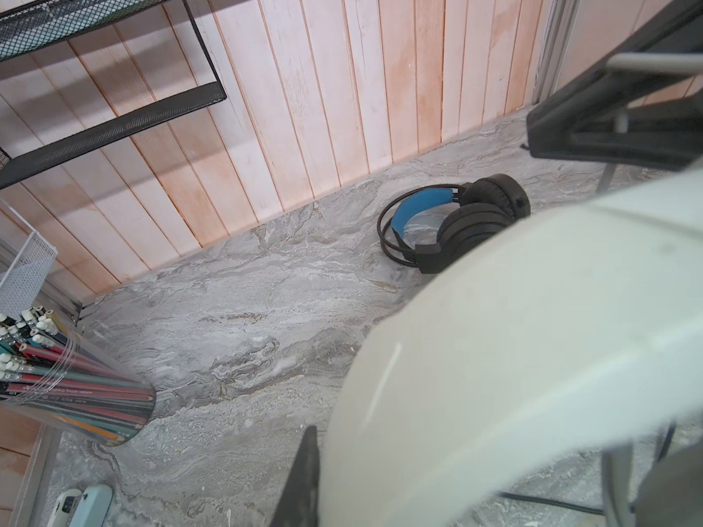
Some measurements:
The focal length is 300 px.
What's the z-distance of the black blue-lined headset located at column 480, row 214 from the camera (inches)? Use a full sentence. Relative to the camera, the black blue-lined headset located at column 480, row 214 sits at a depth of 15.6 inches.
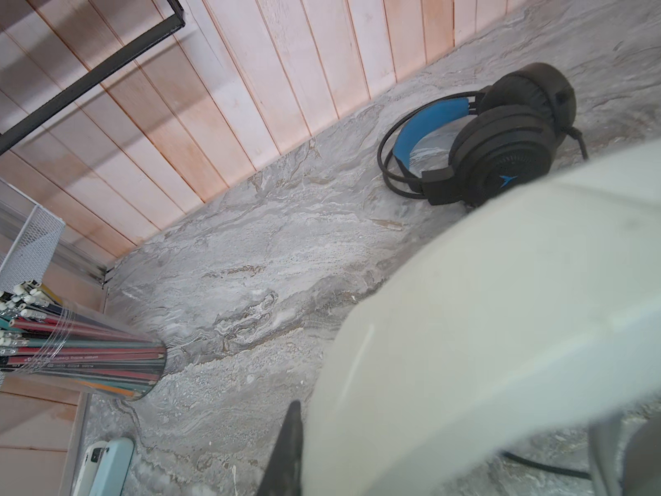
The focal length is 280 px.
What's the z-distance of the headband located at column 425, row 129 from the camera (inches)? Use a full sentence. Relative to the camera, the headband located at column 425, row 129 sits at a depth of 17.9 inches.
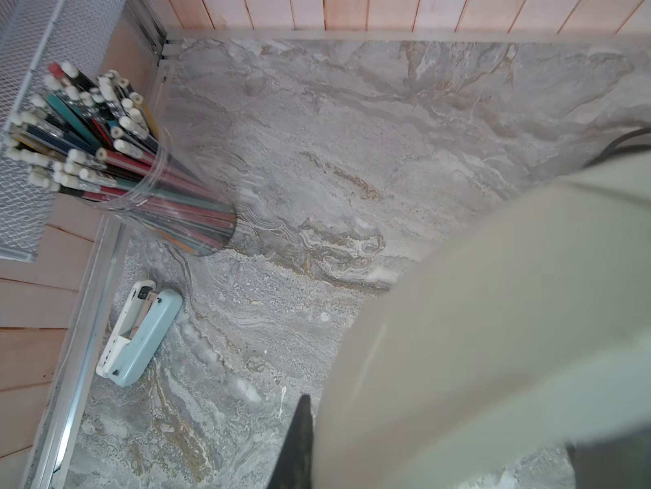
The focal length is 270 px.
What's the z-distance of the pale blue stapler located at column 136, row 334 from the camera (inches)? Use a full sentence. Relative to the camera, the pale blue stapler located at column 136, row 334 sits at a depth of 11.6 inches.
